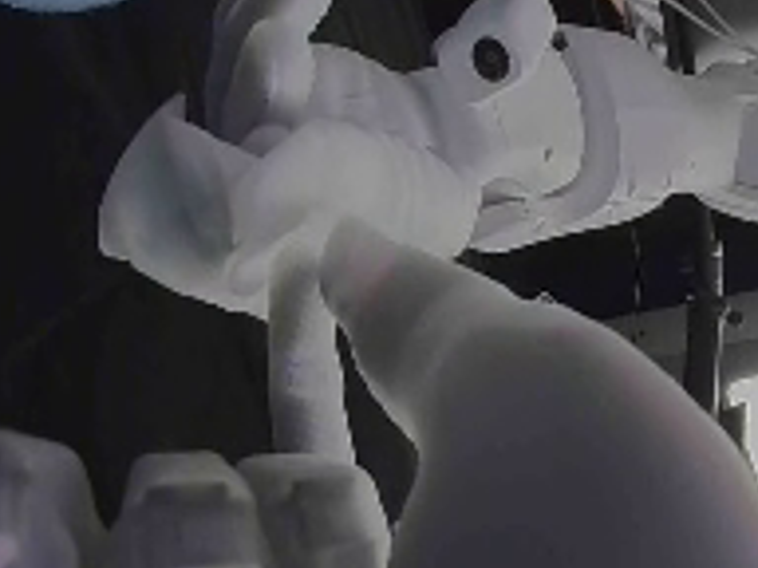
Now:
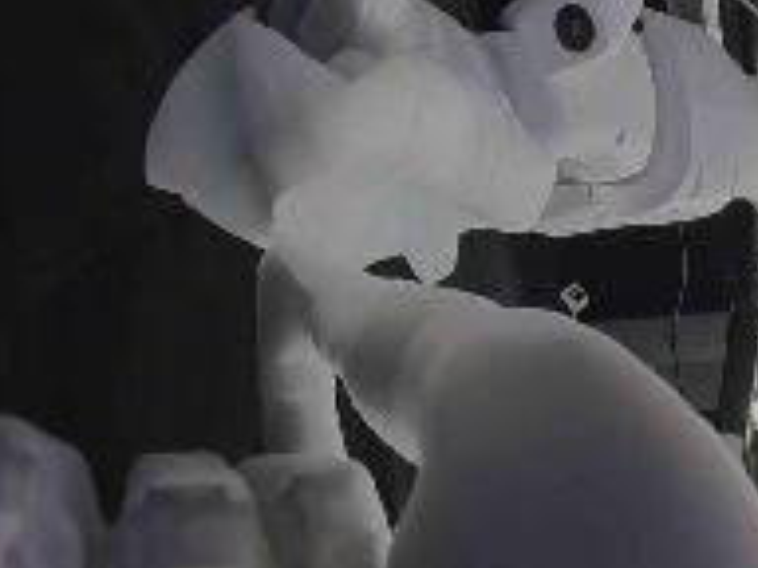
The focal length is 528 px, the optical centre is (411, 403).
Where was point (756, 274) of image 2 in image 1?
[710, 262]
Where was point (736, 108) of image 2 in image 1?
[665, 108]
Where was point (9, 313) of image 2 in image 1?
out of view
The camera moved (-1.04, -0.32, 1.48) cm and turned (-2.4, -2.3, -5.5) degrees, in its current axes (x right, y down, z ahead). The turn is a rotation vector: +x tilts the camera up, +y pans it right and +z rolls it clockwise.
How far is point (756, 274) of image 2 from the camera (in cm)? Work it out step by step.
Match in image 1: (710, 262)
Lens distortion: too large to triangulate
Depth by eye ≈ 60.8 cm
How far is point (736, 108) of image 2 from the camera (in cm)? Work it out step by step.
Match in image 1: (665, 108)
Lens distortion: too large to triangulate
Depth by eye ≈ 30.7 cm
